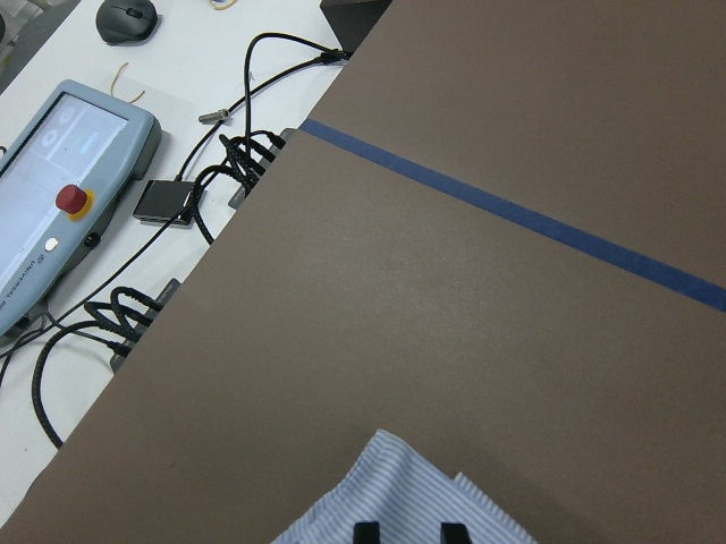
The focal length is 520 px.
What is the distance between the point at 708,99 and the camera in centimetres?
25.8

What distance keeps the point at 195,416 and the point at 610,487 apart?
213 millimetres

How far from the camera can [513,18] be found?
32.9cm

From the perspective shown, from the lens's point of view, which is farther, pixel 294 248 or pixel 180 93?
pixel 180 93

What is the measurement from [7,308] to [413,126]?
458 millimetres

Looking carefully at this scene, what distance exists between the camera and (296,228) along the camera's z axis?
1.071 feet

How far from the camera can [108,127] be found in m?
0.59

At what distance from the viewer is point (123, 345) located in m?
0.43

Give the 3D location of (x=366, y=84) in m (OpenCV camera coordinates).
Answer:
(0.002, -0.126, 0.355)

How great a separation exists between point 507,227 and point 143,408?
23.5 cm

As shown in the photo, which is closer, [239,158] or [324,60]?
[239,158]

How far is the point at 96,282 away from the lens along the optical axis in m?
0.54

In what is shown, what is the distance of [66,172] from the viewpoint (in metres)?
0.59

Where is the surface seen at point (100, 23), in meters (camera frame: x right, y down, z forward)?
(-0.363, -0.340, 0.718)

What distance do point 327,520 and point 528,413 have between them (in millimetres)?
97

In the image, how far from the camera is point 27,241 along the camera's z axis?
56.2 cm

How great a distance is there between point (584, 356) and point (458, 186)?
11.4 centimetres

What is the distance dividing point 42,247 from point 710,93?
58.3cm

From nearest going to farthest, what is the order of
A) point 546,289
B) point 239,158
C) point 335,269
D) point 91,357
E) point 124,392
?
point 546,289 → point 335,269 → point 124,392 → point 239,158 → point 91,357

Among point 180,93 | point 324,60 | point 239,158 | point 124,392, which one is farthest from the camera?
point 180,93

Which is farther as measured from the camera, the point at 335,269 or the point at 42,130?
the point at 42,130

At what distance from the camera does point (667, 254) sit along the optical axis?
23.5cm

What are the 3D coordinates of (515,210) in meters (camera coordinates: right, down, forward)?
(0.079, -0.031, 0.274)
